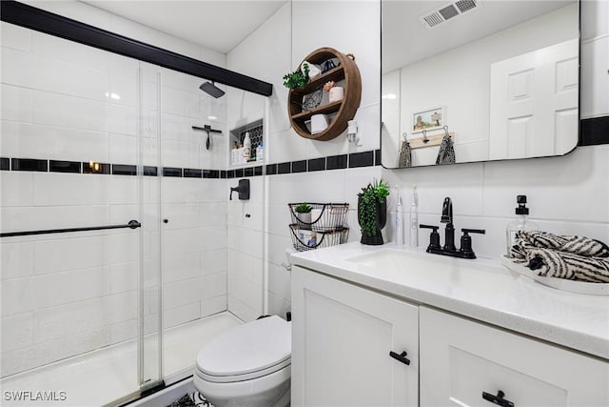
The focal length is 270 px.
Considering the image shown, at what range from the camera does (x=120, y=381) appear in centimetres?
152

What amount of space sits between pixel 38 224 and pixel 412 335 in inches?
83.3

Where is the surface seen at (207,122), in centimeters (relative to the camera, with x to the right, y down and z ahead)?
(-68, -57, 195)

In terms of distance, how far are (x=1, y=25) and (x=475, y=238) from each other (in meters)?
2.67

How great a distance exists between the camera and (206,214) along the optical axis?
6.59 feet

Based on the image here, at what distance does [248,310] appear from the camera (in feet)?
6.88

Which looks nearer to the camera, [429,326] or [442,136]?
[429,326]

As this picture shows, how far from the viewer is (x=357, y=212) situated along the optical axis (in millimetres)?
1332

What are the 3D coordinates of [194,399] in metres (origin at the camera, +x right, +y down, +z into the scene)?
(-0.62, 1.11, 1.55)

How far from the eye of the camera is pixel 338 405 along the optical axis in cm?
83

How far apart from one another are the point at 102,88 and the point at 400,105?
189cm

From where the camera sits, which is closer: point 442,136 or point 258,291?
point 442,136

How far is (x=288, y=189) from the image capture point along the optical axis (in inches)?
70.6

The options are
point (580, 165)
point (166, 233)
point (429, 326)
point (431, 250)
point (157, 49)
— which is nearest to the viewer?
point (429, 326)

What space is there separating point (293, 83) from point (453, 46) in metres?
0.80

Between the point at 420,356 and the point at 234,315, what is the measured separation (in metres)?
1.83

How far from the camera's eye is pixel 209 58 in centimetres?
238

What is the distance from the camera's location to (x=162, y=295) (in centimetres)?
175

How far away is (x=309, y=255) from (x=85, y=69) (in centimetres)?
194

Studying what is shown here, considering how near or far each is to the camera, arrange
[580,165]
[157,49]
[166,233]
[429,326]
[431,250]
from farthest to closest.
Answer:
[166,233] > [157,49] > [431,250] > [580,165] > [429,326]

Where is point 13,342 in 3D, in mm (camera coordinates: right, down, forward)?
(-1665, 796, 1573)

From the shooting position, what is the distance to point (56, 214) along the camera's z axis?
170 cm

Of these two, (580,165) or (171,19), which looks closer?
(580,165)
